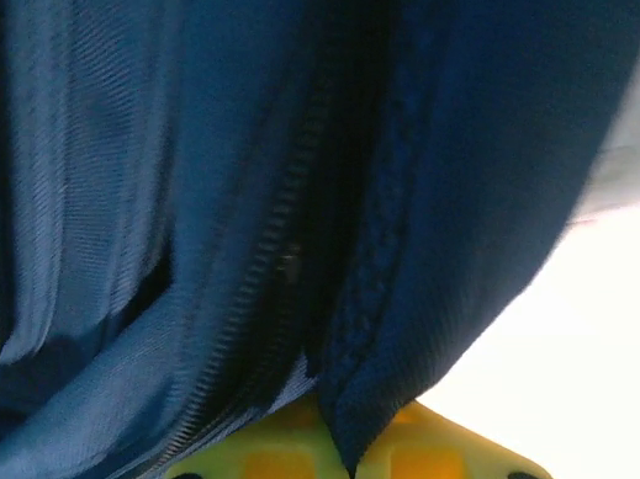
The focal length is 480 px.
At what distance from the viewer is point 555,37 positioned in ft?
0.232

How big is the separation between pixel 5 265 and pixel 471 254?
5.28 inches

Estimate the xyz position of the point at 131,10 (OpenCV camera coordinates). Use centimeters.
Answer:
(-3.9, -4.8, 10.2)

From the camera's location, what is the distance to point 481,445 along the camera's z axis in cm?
6.8

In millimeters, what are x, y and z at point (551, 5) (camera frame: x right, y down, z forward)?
(34, -35, 69)

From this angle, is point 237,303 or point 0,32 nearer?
point 237,303

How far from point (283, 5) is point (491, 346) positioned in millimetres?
98

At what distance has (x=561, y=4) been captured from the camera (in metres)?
0.070

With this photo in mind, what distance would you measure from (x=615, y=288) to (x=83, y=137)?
0.130m

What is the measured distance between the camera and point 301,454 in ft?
0.231

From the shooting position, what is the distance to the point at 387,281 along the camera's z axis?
0.076 meters

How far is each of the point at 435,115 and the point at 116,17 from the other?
7.4 centimetres

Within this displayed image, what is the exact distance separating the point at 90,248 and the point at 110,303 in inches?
0.67

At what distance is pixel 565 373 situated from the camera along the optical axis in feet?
0.391

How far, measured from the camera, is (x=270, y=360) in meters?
0.094

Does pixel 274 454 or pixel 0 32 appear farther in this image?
pixel 0 32

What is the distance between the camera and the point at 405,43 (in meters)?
0.074

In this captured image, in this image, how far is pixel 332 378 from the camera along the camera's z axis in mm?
83

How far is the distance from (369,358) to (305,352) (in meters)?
0.021

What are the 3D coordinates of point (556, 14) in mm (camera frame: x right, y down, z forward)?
(35, -34, 70)

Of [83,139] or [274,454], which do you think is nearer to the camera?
[274,454]
